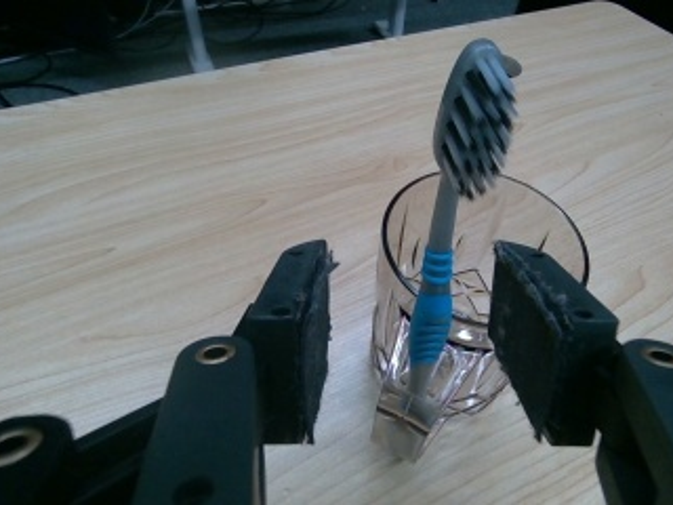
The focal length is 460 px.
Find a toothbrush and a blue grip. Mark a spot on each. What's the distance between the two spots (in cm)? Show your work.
Toothbrush: pixel (478, 110), depth ≈ 8.7 cm
Blue grip: pixel (432, 318), depth ≈ 13.6 cm
Gap in the image plane ≈ 4.7 cm
Depth gap = 13.6 - 8.7 = 4.9 cm
Distance = √(gap in the image plane² + depth gap²) = √(4.7² + 4.9²) = 6.8 cm
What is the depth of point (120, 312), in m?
0.25
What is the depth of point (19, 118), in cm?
34.6
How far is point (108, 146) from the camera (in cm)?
33.5
